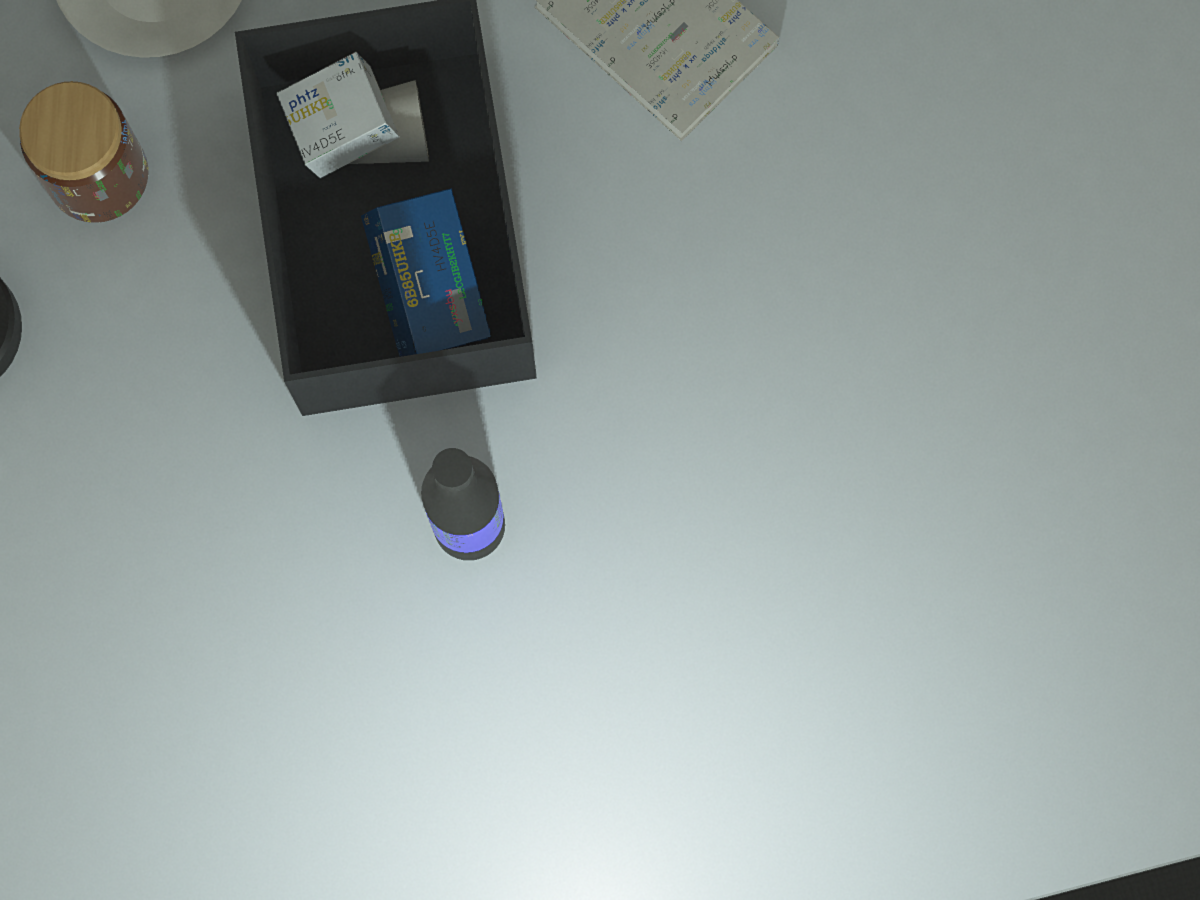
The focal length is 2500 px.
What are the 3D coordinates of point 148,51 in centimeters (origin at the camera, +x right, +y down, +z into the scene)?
(-39.0, -34.4, 216.0)

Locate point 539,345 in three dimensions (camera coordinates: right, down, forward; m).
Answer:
(-0.051, -0.089, 2.120)

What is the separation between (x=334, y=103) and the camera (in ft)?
6.758

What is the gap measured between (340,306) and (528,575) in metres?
0.282

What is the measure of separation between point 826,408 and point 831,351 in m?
0.050

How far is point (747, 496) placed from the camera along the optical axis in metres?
2.091

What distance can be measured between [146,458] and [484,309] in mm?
310

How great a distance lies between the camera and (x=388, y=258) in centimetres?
203.3

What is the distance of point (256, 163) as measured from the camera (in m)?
2.030

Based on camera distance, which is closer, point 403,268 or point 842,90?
point 403,268

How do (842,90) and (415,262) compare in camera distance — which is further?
(842,90)

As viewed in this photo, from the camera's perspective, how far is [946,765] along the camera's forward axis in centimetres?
204.2

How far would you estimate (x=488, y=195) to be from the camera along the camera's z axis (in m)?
2.146

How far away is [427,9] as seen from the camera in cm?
206.2

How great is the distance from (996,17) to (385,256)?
58.2 cm

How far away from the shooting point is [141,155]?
2118mm

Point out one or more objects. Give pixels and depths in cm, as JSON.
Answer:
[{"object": "box", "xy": [426, 274], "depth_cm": 203.2}]
